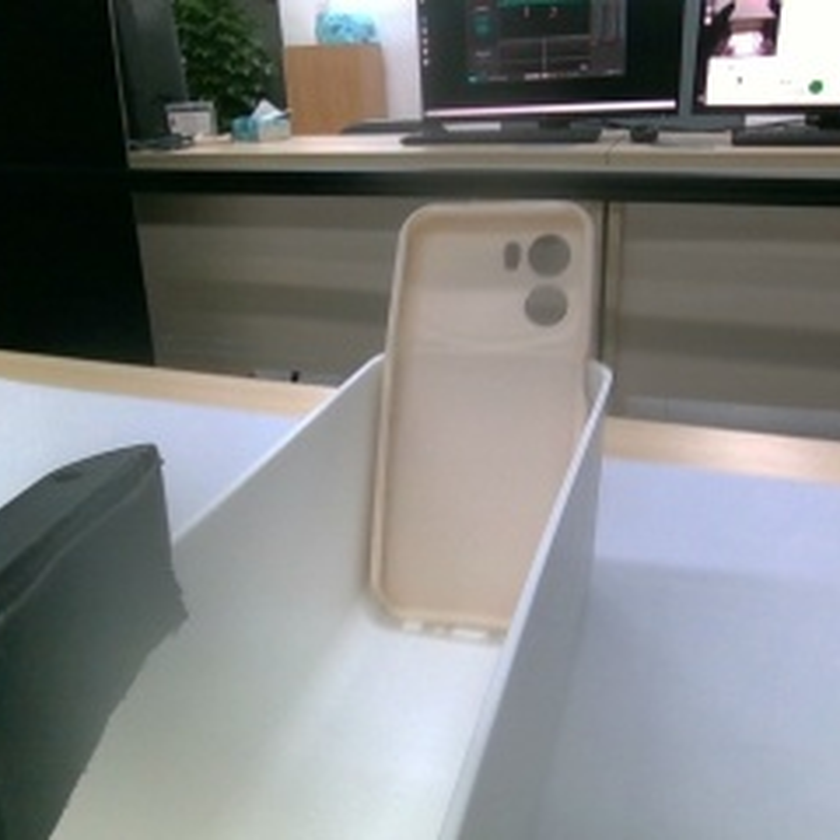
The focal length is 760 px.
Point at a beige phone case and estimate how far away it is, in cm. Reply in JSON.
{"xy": [498, 260], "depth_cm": 31.5}
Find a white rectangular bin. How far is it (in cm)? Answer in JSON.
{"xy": [306, 726], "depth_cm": 25.8}
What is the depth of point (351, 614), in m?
0.301
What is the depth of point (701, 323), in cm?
149.3
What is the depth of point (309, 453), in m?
0.258
